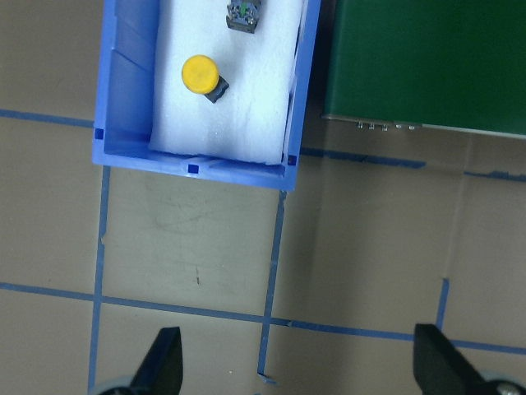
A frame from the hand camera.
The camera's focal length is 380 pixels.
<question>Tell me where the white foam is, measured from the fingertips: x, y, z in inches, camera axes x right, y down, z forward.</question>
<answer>(-1.6, -5.7, 12.4)</answer>
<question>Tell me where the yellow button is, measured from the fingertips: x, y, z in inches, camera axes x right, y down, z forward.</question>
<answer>(-3.1, -7.5, 9.1)</answer>
